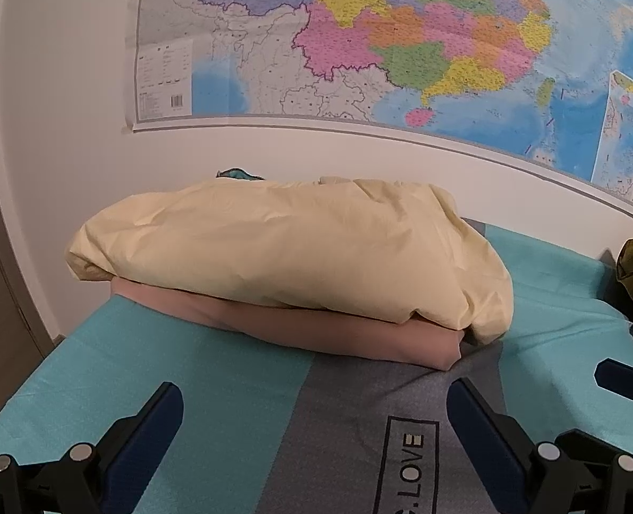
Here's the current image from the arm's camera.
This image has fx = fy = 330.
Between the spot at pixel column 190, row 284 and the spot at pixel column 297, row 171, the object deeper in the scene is the spot at pixel column 297, row 171.
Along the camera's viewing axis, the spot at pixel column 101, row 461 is 0.05 m out.
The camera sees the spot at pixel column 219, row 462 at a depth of 0.16 m.
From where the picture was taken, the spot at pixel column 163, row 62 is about 0.45 m away.
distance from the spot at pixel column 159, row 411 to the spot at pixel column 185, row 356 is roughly 0.16 m
